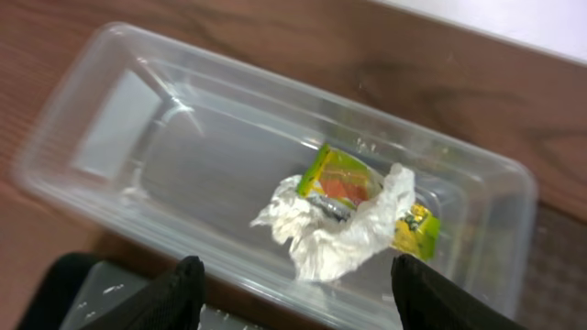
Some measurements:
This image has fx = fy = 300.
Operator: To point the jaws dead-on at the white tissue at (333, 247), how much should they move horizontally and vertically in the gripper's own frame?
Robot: Right by 31 mm / down by 93 mm
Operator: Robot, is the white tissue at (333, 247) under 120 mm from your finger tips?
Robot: No
